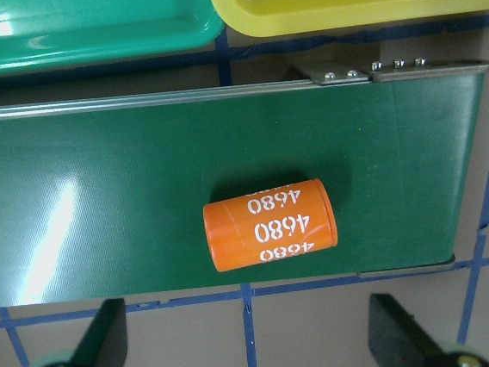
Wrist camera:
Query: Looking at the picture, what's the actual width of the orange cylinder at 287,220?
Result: Best guess: 0.045 metres.
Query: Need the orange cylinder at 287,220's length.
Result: About 0.080 metres.
